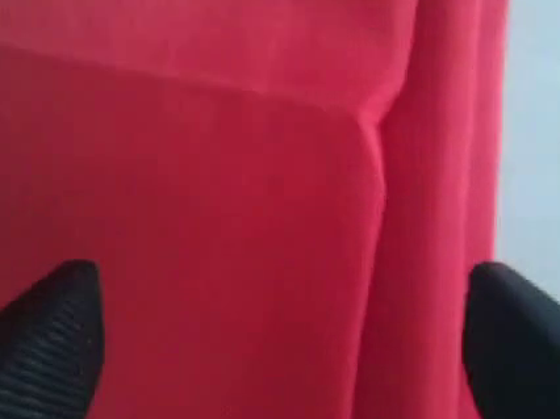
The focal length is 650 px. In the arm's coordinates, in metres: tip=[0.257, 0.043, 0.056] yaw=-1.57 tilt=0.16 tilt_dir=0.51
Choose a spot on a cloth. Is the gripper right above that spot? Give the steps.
Cloth: pixel (125, 34)
Where the gripper would land: (301, 197)
Offset right in the picture ≈ -0.050 m
Offset up in the picture ≈ 0.044 m
Picture right, in the arm's axes = (cos(yaw), sin(yaw)) = (cos(-1.57), sin(-1.57)) = (0.001, -1.000)
Picture up, in the arm's axes = (-sin(yaw), cos(yaw)) = (1.000, 0.001)
Move = offset right * picture right + offset up * picture up = -0.050 * (0.001, -1.000) + 0.044 * (1.000, 0.001) = (0.044, 0.050) m
New position = tip + move = (0.257, 0.043) + (0.044, 0.050) = (0.301, 0.093) m
Distance to move = sqrt(0.044^2 + 0.050^2) = 0.067 m
Lined up (within 0.02 m)? 0.067 >= 0.02, so no
